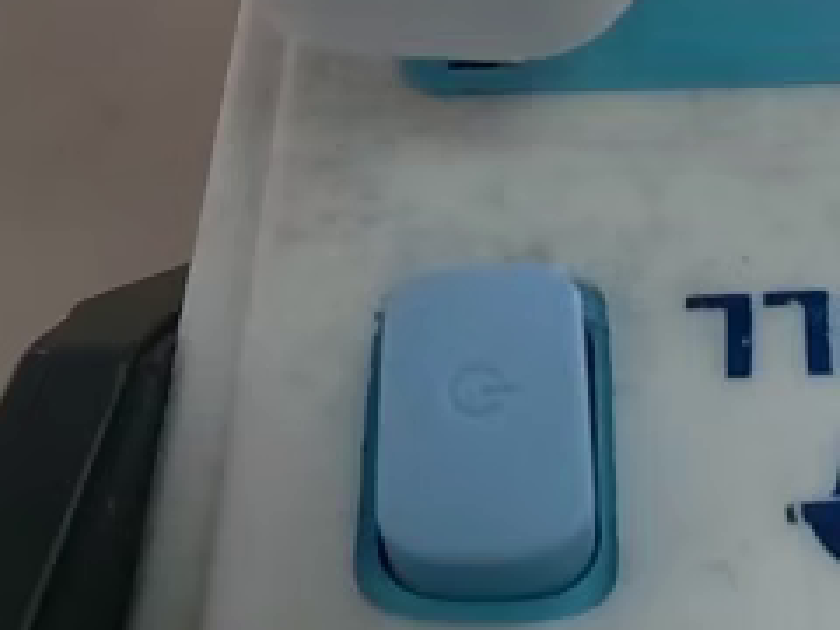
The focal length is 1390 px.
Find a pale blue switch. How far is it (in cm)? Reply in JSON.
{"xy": [484, 442], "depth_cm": 7.0}
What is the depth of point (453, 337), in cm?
7.4
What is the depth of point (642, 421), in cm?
7.4
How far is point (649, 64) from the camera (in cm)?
8.9
